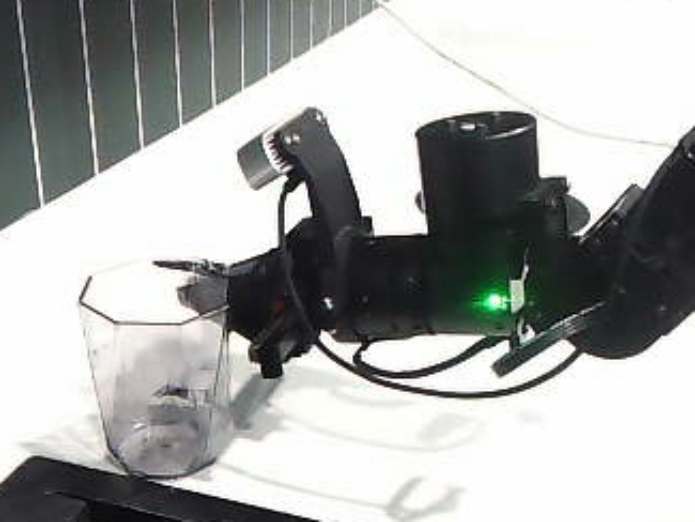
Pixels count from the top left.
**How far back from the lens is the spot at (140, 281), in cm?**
Looks like 53.7 cm.

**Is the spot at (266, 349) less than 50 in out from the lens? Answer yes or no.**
Yes.

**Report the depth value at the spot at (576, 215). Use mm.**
I'd say 513 mm.

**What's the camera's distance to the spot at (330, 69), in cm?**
Its depth is about 119.5 cm.

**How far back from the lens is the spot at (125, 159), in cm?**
82.3 cm.

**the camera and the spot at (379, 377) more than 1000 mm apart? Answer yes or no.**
No.

